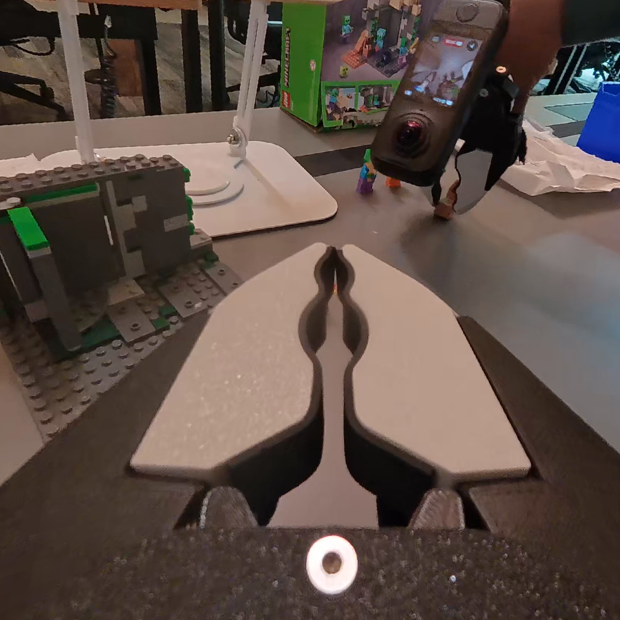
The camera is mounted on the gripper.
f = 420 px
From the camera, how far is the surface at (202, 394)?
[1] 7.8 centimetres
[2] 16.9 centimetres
[1] 7.8 centimetres
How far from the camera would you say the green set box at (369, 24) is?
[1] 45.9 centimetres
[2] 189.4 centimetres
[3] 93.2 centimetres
[1] 45.9 centimetres
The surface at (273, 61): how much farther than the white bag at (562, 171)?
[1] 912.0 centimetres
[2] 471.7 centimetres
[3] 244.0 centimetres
[3] 244.0 centimetres
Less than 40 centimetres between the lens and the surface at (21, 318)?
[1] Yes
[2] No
[1] Yes
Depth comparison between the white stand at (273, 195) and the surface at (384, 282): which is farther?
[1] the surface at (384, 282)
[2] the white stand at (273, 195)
[2] the white stand at (273, 195)
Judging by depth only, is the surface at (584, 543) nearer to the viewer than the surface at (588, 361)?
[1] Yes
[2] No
[1] Yes
